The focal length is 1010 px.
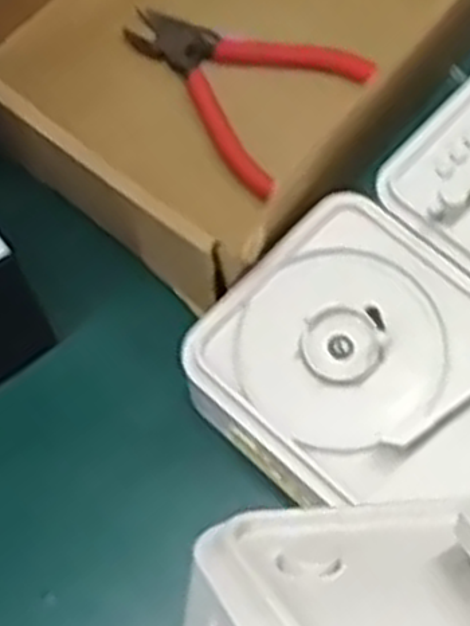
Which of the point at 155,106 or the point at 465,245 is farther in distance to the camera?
the point at 155,106

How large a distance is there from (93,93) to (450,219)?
178 mm

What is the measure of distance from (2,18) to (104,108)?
0.189 feet

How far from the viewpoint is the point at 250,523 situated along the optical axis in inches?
7.41

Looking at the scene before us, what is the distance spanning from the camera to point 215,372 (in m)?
0.357

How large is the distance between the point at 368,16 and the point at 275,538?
0.340 meters

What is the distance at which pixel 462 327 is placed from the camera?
0.358 meters

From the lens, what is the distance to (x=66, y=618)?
37.2cm

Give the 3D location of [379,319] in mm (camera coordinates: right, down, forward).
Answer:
(52, 2, 361)

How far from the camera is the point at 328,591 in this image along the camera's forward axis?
172mm

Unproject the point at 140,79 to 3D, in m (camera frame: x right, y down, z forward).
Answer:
(-0.043, -0.105, 0.453)

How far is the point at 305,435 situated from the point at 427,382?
4.6cm

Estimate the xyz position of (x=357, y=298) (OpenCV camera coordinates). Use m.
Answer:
(0.045, -0.005, 0.365)

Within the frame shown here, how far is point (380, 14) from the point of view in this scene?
0.466 m

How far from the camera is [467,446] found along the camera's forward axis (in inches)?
13.55

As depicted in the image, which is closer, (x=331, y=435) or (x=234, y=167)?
(x=331, y=435)

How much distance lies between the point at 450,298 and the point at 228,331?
8.1 centimetres

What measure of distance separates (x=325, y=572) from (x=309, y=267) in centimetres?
20.4

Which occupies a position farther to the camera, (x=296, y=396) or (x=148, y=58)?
(x=148, y=58)

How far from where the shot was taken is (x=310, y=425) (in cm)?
34.8

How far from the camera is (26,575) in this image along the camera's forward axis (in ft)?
1.229
